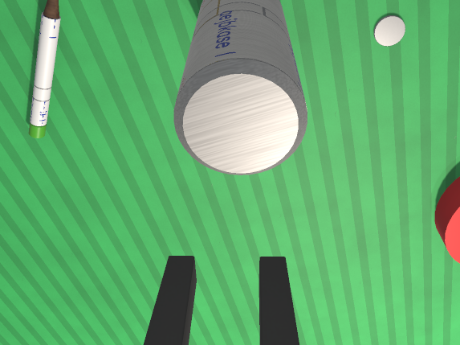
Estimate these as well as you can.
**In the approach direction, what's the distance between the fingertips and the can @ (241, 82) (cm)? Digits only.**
5.9

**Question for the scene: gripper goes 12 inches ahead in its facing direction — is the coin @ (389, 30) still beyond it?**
no

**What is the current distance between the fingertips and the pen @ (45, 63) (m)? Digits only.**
0.220

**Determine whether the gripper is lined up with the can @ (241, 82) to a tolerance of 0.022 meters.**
no

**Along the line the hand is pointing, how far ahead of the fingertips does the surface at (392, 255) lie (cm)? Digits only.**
19.6

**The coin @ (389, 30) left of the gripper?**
no

